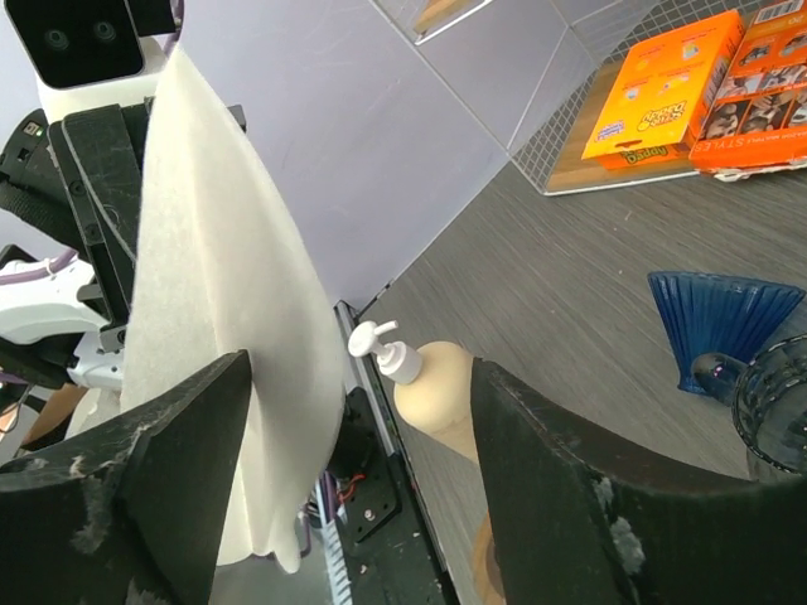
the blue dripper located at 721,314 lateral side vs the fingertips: right
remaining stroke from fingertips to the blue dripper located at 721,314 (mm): 139
